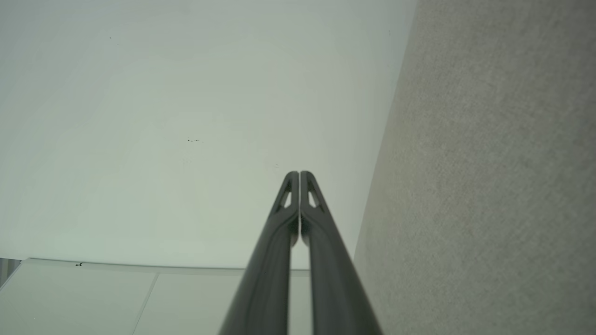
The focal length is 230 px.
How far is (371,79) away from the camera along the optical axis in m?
0.565

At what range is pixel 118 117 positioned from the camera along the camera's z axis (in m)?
0.651

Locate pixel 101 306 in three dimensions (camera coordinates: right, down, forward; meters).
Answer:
(-0.664, 0.487, 0.739)

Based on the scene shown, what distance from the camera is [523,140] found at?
13.8 cm

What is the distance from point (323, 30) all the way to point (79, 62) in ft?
2.075

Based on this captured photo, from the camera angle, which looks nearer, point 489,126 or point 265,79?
point 489,126

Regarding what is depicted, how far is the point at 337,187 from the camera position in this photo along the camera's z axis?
77.8 centimetres

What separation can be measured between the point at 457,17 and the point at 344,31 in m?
0.354

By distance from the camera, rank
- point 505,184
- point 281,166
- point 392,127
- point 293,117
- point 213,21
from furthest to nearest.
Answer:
point 281,166 > point 293,117 > point 213,21 > point 392,127 > point 505,184

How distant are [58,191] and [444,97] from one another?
3.883 ft

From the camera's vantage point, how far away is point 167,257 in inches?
37.11

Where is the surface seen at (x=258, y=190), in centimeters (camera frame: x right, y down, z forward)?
(-13.1, 9.1, 79.0)

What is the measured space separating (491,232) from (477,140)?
0.232 ft

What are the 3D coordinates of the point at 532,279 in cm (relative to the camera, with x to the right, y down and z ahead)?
(14.6, 7.2, 13.2)

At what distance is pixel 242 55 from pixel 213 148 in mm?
290

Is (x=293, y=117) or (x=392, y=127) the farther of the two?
(x=293, y=117)

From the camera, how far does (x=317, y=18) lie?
1.630 feet

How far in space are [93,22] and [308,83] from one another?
0.538m

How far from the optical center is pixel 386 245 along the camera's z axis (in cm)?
36.6

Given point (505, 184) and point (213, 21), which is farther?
point (213, 21)

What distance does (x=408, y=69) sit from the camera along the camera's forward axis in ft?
0.988

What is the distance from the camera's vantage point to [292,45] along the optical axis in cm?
53.1

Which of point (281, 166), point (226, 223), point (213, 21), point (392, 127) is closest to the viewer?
point (392, 127)
